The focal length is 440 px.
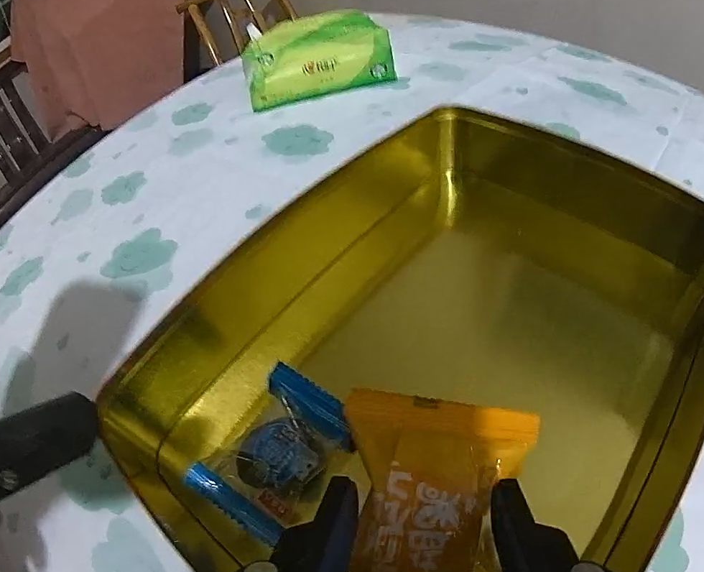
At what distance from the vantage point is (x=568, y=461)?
14.1cm

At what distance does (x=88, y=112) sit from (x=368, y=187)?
2.075m

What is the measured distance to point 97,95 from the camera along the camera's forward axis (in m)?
1.625

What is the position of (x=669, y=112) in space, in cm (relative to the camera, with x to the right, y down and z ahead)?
(28.4, -18.3, 31.6)

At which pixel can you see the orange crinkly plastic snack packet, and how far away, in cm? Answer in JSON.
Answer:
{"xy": [437, 486], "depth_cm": 11.1}

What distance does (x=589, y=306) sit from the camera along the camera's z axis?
186 millimetres

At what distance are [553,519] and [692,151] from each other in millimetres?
317

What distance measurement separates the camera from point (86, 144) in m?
1.685

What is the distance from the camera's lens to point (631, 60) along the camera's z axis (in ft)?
2.823

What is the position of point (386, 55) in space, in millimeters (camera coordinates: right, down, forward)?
(23, -215, 369)

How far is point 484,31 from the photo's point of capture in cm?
49.3

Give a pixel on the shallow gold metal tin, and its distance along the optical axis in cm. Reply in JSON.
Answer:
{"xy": [574, 191], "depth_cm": 21.1}

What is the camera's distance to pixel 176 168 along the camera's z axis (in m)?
0.354

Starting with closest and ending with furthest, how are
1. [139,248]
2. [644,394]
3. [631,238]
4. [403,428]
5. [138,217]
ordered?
[403,428] < [644,394] < [631,238] < [139,248] < [138,217]

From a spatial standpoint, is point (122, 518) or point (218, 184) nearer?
point (122, 518)

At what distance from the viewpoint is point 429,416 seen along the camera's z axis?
0.129 m

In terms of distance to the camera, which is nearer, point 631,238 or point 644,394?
point 644,394

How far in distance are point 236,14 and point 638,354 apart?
1768mm

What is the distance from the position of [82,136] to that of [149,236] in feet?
6.412
